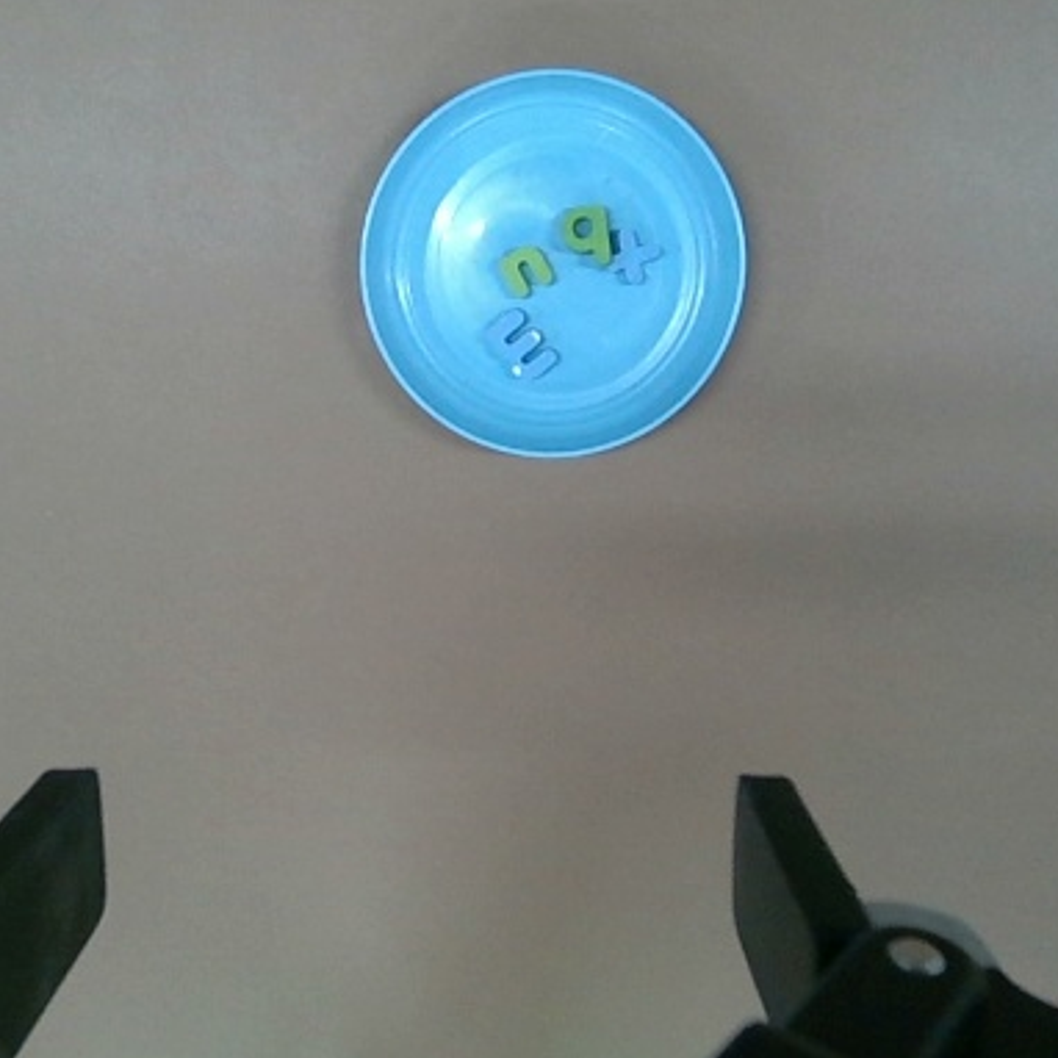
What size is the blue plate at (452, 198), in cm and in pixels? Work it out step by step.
True size ≈ 20.0 cm
Edges: (553, 70), (553, 458)
Apparent size = 458 - 70 = 388 px
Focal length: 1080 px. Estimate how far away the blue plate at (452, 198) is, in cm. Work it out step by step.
Depth = focal length * true size / apparent size = 1080 * 20.0 / 388 = 55.7 cm
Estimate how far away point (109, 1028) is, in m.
0.67
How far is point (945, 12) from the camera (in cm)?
55.6
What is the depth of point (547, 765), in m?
0.63
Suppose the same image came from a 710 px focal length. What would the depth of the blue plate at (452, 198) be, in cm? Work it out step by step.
Depth = focal length * true size / apparent size = 710 * 20.0 / 388 = 36.6 cm
